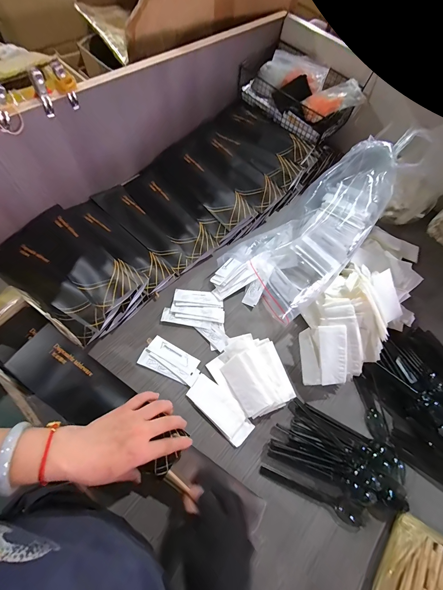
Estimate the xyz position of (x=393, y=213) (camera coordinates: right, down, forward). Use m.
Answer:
(0.423, -0.201, 0.628)

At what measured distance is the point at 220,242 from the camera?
0.542 meters

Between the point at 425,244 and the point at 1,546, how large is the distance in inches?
33.99

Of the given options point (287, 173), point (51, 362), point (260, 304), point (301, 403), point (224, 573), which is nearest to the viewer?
point (224, 573)

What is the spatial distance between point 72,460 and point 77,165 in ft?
1.665

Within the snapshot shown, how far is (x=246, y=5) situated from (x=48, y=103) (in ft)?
1.763

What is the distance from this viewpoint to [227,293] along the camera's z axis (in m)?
0.507

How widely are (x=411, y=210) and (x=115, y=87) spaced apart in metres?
0.698

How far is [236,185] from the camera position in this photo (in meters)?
0.594

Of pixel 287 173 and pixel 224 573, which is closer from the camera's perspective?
pixel 224 573

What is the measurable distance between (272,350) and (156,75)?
556mm

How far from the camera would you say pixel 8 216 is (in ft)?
1.606

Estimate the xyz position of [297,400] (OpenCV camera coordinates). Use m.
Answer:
(0.134, 0.185, 0.449)

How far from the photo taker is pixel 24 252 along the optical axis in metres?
0.482

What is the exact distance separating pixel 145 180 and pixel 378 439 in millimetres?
703

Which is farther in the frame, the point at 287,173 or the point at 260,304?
the point at 287,173

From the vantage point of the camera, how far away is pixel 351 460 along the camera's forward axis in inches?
15.76

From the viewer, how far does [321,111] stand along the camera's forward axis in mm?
596

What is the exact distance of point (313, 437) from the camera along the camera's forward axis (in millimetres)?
421

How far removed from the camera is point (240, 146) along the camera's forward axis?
619mm

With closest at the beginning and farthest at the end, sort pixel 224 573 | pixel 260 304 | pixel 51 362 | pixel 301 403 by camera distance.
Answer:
pixel 224 573, pixel 51 362, pixel 301 403, pixel 260 304

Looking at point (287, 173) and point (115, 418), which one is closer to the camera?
point (115, 418)

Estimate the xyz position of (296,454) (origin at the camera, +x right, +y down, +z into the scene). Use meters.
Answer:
(0.120, 0.255, 0.407)
